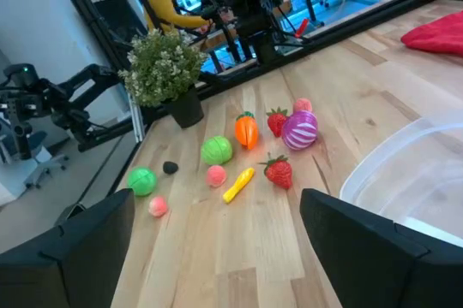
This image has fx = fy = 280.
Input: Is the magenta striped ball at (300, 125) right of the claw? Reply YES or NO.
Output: YES
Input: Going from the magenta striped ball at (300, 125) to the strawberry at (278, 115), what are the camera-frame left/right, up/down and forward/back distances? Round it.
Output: left by 0.01 metres; up by 0.02 metres; forward by 0.08 metres
